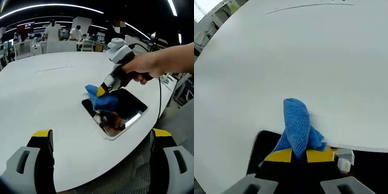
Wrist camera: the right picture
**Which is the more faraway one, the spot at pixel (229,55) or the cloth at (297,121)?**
the spot at pixel (229,55)

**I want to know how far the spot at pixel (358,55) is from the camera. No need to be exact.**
16 centimetres

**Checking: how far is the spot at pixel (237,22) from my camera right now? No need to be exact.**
45 centimetres

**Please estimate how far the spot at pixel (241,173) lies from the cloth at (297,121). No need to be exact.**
14 centimetres

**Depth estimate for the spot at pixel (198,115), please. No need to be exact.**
25 centimetres

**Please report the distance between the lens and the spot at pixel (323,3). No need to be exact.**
27 centimetres

